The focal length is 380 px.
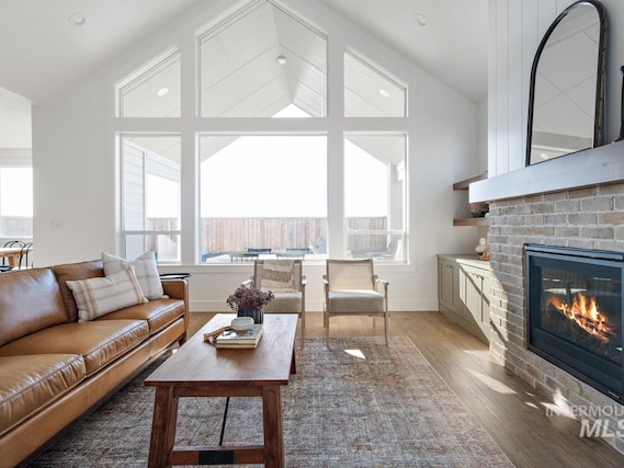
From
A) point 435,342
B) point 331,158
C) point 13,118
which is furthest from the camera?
point 13,118

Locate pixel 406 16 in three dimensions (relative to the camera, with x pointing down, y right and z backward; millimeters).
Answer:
(-2421, 1053, -4245)

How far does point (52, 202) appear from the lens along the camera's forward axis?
16.5 feet

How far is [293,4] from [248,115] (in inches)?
60.7

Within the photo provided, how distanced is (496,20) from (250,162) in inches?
129

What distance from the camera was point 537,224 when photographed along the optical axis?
261 cm

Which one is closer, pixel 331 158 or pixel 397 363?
pixel 397 363

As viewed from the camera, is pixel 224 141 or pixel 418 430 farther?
pixel 224 141

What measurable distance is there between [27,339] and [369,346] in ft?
8.43

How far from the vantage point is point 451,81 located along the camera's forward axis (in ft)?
16.1

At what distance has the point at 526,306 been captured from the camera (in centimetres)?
275

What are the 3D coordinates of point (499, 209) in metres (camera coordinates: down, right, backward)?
(-0.20, 1.56, -3.15)

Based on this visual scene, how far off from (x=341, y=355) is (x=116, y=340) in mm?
1765

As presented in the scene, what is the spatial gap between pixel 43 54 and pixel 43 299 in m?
3.13

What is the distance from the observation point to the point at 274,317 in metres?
2.95

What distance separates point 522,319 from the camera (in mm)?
2791

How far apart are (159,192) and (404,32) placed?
12.2 ft

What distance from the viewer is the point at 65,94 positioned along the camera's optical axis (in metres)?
5.04

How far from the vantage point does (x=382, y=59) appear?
5.01 meters

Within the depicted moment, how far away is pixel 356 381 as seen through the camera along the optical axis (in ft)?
9.04

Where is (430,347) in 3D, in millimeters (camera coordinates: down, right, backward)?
(1055, 1096, -3515)

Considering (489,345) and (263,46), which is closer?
(489,345)

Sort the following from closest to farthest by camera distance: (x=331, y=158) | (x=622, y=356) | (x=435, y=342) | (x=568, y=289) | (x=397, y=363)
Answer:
1. (x=622, y=356)
2. (x=568, y=289)
3. (x=397, y=363)
4. (x=435, y=342)
5. (x=331, y=158)
